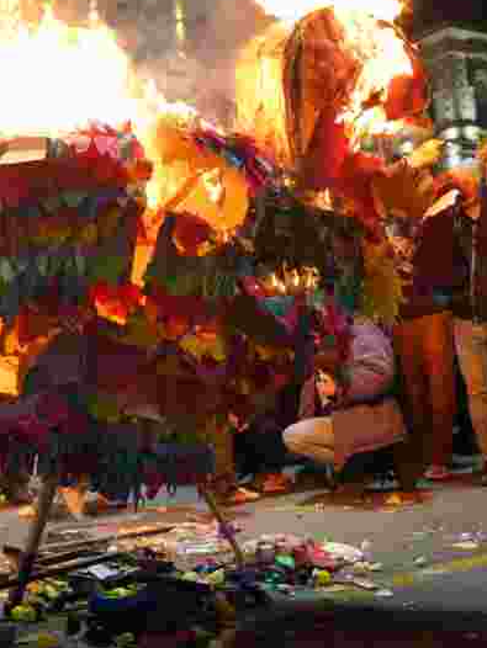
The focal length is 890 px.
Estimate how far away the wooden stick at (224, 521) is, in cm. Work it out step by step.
Edges: (201, 483), (244, 565)
Actual size ≈ 40.4 cm
Size in the image = √((244 - 201)² + (565 - 483)²) = 93 px
Distance = focal length · actual size / size in the image = 890 · 40.4 / 93 = 386.6 cm
